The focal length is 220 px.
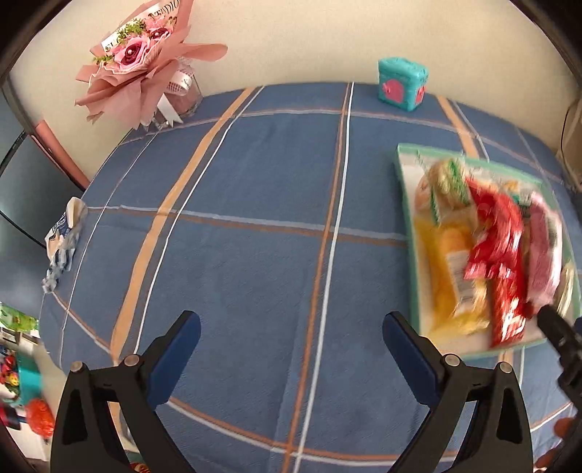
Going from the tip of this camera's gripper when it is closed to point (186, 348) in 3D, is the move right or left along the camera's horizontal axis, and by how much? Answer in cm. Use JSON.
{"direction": "left", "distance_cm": 4.6}

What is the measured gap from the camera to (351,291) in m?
0.188

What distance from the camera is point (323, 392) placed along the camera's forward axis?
0.153 metres

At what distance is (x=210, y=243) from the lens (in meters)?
0.234

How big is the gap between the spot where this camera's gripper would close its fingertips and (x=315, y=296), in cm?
6.5

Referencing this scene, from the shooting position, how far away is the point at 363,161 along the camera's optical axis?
9.87 inches

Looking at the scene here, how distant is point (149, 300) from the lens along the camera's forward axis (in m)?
0.216

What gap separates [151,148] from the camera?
0.375 m

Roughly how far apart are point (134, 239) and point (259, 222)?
0.634ft

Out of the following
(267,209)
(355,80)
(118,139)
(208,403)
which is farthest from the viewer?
(118,139)

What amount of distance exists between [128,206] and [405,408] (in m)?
0.454

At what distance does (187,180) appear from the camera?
292 mm

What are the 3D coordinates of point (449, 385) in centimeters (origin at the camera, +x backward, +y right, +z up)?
(-4.9, 5.3, -4.5)

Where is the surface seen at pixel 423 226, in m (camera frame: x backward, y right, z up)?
(-0.168, 0.116, 0.020)

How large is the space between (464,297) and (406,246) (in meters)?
0.082

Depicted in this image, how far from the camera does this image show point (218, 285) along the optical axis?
0.692 ft

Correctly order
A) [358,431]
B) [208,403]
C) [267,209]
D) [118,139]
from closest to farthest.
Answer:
[358,431] → [208,403] → [267,209] → [118,139]

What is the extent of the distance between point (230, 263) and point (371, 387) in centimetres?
17.4

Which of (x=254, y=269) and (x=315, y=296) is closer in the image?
(x=315, y=296)

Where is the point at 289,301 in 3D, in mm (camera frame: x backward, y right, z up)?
(-194, 0, -45)

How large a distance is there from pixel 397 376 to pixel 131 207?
420 millimetres

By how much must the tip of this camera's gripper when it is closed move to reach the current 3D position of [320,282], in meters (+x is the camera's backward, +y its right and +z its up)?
(-0.066, 0.027, 0.005)

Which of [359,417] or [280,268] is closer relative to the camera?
[359,417]

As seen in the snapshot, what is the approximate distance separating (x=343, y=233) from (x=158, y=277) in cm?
21.2

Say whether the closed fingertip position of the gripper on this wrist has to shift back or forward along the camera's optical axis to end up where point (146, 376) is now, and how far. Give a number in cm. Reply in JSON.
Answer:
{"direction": "back", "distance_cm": 7.5}

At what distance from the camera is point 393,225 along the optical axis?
20.8cm

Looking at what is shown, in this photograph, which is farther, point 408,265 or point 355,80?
point 355,80
